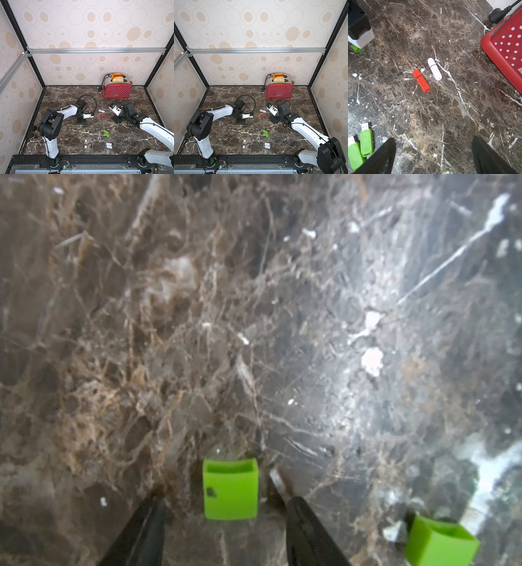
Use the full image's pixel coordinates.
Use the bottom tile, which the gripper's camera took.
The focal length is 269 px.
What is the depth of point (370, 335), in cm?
8.9
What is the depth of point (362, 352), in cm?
9.0
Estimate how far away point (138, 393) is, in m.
0.091
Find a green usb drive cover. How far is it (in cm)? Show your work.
Pixel: (229, 489)
Opposite edges: (203, 490), (258, 489)
Span in pixels = sqrt((258 - 203)^2 + (490 - 489)^2) = 55 px
True span ≈ 1.8 cm
Distance from the camera = focal length * true span / span in pixels = 269 * 1.8 / 55 = 8.8 cm
